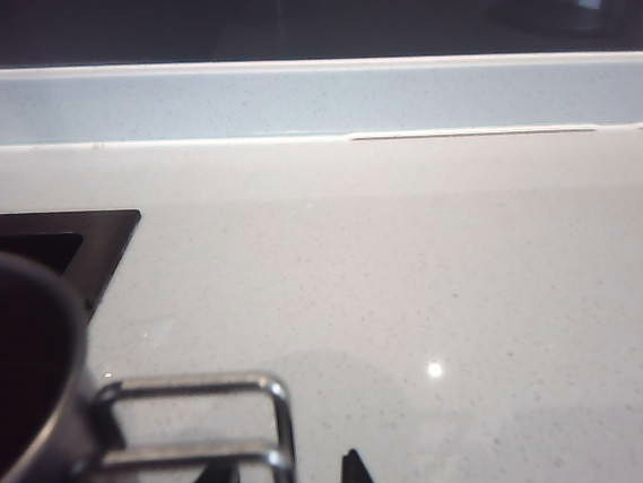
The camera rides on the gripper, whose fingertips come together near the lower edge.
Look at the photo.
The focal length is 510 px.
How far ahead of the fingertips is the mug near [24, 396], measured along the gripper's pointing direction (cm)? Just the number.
1.7
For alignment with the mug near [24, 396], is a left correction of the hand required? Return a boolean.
True
